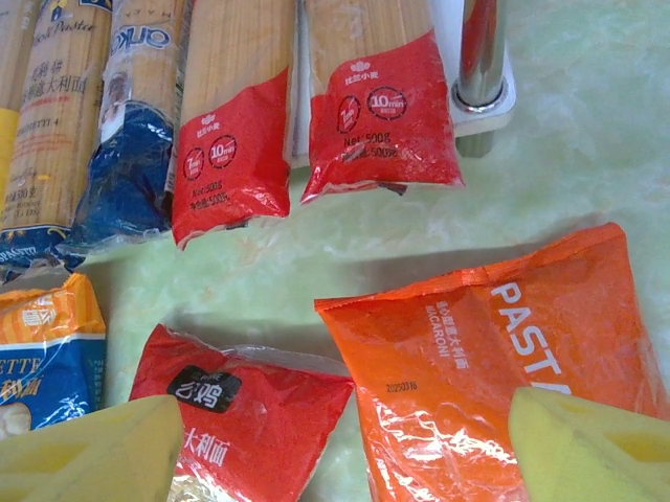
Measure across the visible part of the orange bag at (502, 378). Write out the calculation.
Real size ≈ 15.4 cm
Edge pixels: (360, 416), (648, 340)
Size in pixels = √((648 − 360)² + (416 − 340)²) = 298 px
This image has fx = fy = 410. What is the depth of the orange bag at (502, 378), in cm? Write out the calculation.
Distance from the camera = focal length × real size / size in pixels = 410 × 15.4 / 298 = 21.2 cm
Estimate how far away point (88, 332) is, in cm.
32.5
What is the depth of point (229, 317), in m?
0.320
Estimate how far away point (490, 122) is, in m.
0.239
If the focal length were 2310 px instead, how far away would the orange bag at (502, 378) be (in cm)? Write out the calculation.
Distance from the camera = focal length × real size / size in pixels = 2310 × 15.4 / 298 = 119.4 cm
